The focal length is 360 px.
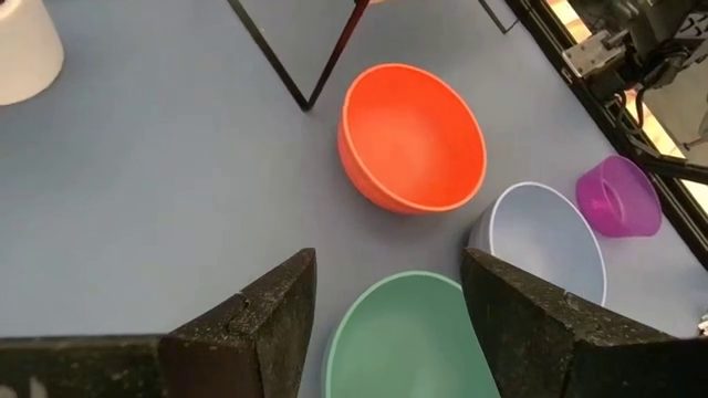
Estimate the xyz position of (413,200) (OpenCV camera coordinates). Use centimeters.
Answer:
(5.6, -0.2, 36.3)

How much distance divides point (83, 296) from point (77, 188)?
0.082 meters

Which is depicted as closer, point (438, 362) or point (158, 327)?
point (158, 327)

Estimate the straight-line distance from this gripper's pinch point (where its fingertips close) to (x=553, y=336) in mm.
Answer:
52

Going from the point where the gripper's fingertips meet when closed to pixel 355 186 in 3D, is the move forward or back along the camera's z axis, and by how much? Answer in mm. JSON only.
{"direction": "forward", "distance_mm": 220}

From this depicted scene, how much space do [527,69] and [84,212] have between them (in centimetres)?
60.2

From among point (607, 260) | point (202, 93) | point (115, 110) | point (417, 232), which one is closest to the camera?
point (115, 110)

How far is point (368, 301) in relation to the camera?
0.271 m

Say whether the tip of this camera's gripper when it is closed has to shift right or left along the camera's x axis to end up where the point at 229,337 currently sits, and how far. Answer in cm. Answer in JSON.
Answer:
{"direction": "left", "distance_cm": 3.0}

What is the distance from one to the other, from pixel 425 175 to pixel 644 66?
0.423 m

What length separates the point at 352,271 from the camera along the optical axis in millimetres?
335

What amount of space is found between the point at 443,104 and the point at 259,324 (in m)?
0.349

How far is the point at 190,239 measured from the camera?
0.947ft

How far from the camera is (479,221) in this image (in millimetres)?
351

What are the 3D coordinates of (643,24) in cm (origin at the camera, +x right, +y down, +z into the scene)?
(40.4, -25.1, 50.0)

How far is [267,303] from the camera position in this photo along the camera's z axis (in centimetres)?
6.9

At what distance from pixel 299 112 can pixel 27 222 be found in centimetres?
23.7

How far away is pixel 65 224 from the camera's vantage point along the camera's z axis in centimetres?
25.8

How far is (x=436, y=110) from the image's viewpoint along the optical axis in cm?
37.5

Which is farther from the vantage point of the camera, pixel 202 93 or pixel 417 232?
pixel 417 232

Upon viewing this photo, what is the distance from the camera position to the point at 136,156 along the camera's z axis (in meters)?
0.293

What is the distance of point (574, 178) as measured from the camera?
517 mm

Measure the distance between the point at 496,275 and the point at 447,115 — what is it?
1.031 ft

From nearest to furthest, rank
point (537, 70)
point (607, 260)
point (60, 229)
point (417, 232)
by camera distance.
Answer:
point (60, 229) → point (417, 232) → point (607, 260) → point (537, 70)

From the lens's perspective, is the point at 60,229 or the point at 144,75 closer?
the point at 60,229

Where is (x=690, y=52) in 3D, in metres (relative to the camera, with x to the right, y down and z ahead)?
(0.457, -0.205, 0.486)

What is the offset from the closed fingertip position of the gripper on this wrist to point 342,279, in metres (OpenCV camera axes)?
(-0.024, 0.051, 0.219)
